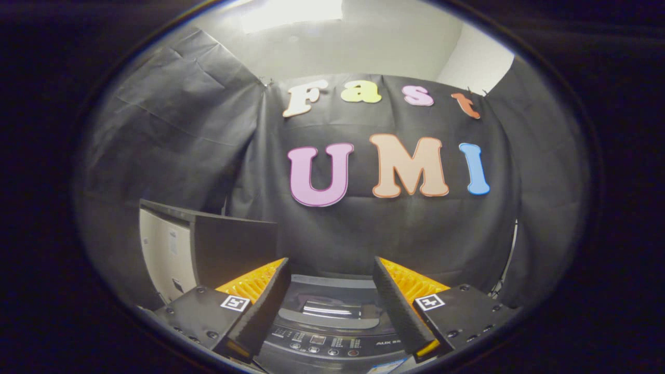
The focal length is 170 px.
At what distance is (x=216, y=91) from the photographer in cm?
61.9

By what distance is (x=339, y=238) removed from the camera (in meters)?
0.63

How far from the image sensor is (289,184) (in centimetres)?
72.6

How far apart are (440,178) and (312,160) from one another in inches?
21.87

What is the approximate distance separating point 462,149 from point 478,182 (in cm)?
19.2

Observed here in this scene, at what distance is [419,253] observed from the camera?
56.1 cm

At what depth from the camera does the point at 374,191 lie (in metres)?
0.63

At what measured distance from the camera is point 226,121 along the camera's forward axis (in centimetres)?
70.2

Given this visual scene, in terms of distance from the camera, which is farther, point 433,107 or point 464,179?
point 433,107

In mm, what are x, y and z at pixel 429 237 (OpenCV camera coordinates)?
(359, 194, 566)

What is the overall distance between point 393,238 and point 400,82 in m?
1.00

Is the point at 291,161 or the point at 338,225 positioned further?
the point at 291,161

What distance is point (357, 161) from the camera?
0.68 meters

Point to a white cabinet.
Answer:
(166,250)

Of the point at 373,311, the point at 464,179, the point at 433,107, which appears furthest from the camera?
the point at 433,107

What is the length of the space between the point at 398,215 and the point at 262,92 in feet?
3.96

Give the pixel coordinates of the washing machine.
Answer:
(332,332)

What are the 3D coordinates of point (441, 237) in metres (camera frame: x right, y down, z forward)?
(0.416, 0.196, 0.557)

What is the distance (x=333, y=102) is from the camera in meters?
0.79
